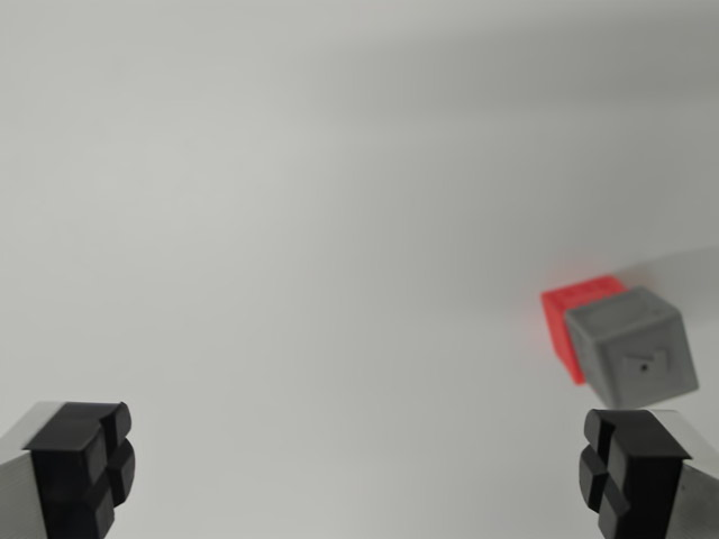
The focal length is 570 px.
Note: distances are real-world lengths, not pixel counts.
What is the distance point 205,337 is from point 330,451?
0.484ft

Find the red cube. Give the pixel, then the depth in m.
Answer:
(558, 318), 0.406 m

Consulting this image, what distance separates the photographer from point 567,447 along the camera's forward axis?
48.7 centimetres

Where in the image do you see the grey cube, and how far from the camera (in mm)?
(635, 349), 347 mm

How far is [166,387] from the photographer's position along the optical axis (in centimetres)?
48.5

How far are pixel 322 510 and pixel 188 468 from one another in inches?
4.94

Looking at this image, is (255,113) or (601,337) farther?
(255,113)

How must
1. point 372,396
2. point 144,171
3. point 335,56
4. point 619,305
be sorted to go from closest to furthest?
1. point 619,305
2. point 335,56
3. point 144,171
4. point 372,396

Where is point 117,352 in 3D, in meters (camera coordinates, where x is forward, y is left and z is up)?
(0.477, 0.209, -0.067)

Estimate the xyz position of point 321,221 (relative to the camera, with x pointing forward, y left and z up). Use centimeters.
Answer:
(44.0, 3.5, 3.9)

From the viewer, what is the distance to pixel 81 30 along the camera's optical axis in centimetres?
40.8

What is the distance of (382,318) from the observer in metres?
0.46

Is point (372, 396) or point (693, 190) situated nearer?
point (693, 190)

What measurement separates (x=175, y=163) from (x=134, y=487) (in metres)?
0.29

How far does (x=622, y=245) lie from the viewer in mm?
437

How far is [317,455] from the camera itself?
498 millimetres

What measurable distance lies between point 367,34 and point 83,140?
0.740 feet

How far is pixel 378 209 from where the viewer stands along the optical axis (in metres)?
0.44

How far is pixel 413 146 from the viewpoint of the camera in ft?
1.38
